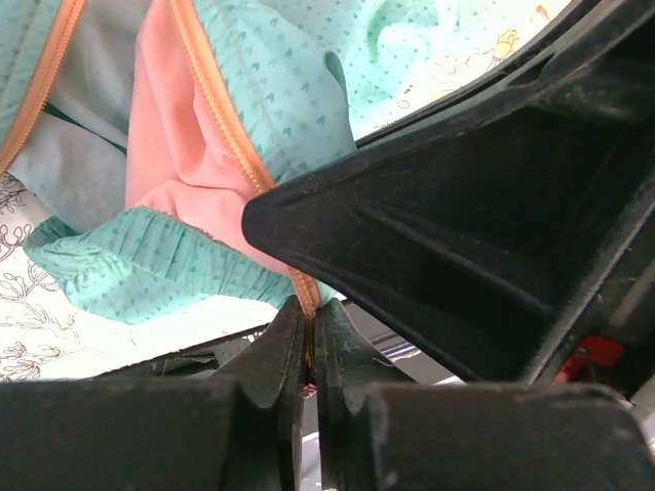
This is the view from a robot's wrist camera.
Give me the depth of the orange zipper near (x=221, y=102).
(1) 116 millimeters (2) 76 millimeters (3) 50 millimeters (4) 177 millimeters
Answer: (1) 116 millimeters
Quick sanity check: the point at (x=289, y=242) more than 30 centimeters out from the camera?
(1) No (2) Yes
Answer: (1) No
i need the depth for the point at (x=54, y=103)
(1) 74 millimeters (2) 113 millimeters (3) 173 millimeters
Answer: (3) 173 millimeters
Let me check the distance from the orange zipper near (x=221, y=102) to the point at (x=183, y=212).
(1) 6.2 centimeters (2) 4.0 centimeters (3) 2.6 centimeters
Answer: (2) 4.0 centimeters
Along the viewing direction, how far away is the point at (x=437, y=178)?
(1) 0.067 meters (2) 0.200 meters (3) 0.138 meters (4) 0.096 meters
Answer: (4) 0.096 meters
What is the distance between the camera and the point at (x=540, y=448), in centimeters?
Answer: 3.0 centimeters
